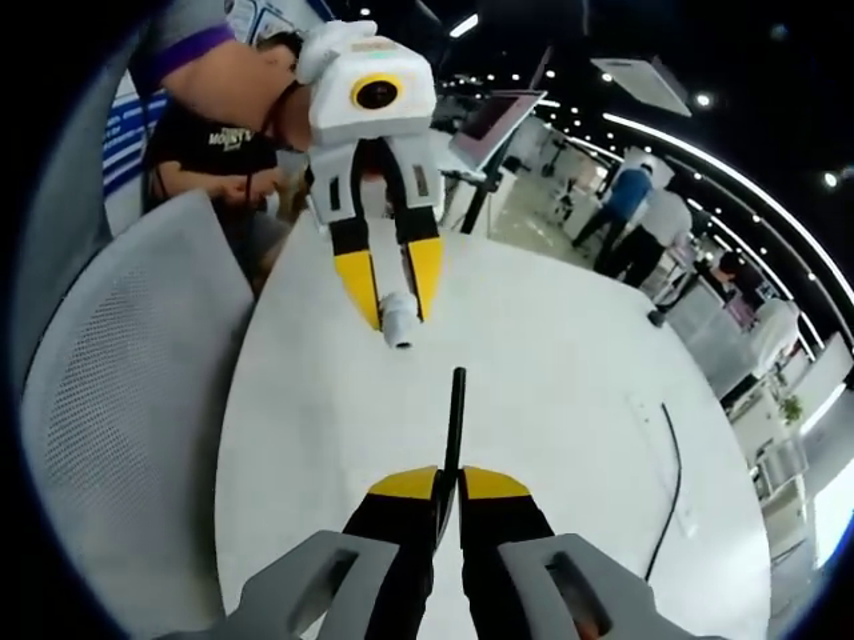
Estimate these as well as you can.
Can you estimate how wide the gland actually is (cm)?
=> 2.0 centimetres
Give me the longest visible dimension of the gland.
(A) 24.8 centimetres
(B) 3.2 centimetres
(C) 6.3 centimetres
(D) 12.5 centimetres
=> B
What distance separates the gland from the camera?
(A) 14.8 centimetres
(B) 149.6 centimetres
(C) 32.0 centimetres
(D) 69.2 centimetres
=> A
